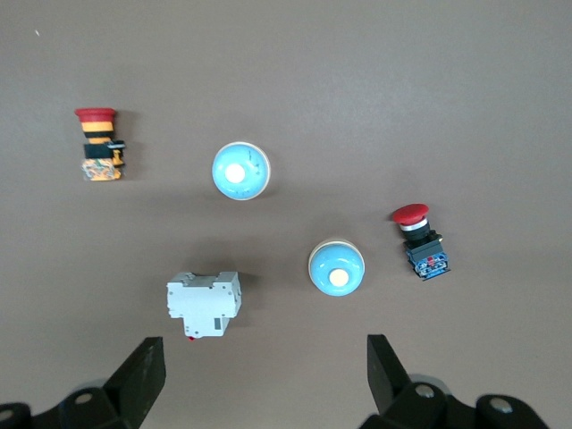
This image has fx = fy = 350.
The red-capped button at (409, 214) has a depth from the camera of 0.363m.
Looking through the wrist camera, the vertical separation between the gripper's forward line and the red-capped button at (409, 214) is 0.037m up.
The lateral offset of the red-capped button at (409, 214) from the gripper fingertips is 0.141m to the right.
